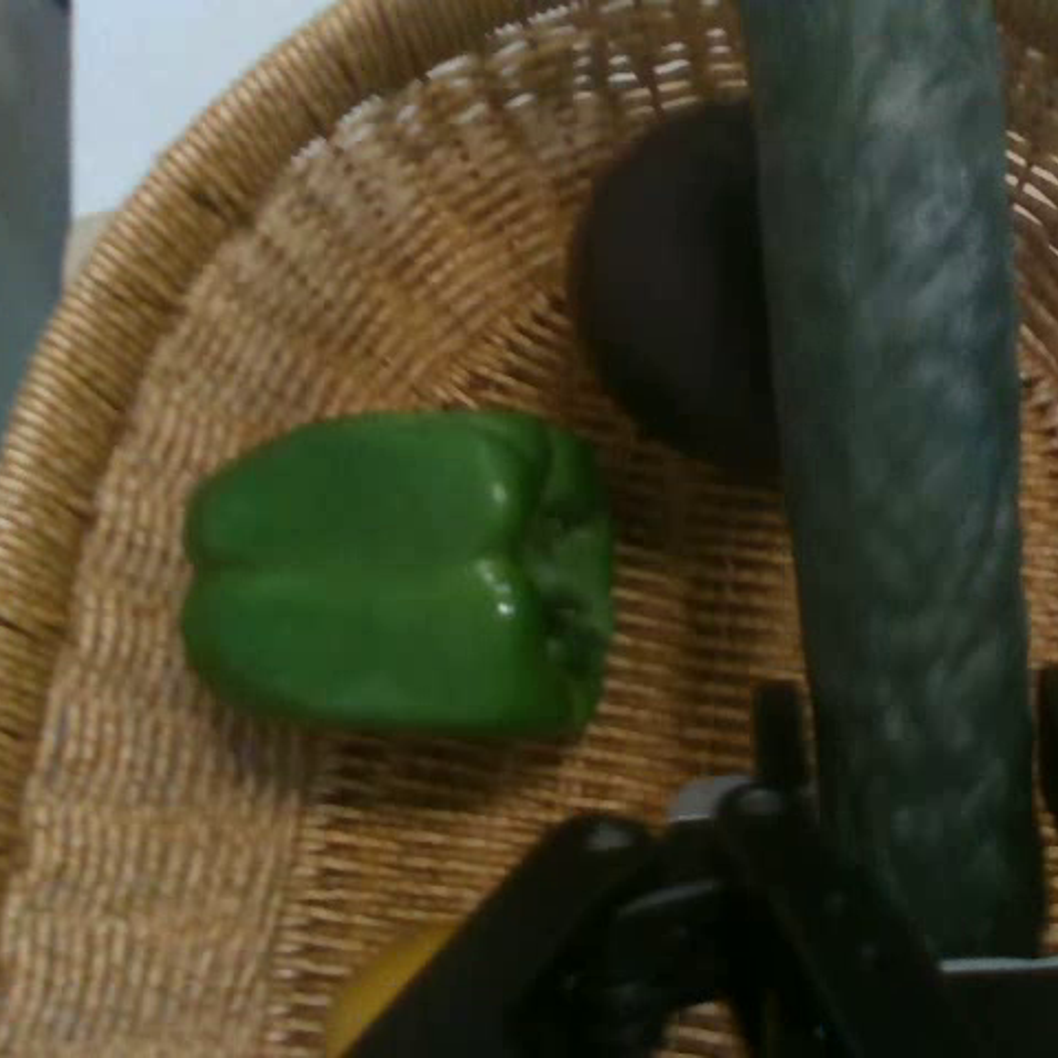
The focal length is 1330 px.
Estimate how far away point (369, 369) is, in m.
0.31
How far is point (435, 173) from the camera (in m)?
0.30
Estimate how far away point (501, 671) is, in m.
0.25
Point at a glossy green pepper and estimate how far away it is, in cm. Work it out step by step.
Pixel: (406, 574)
Endpoints: (394, 731), (403, 414)
Size in pixels = √((403 − 394)² + (731 − 414)²) = 317 px
Real size ≈ 6.1 cm
Distance = focal length × real size / size in pixels = 1330 × 6.1 / 317 = 25.6 cm
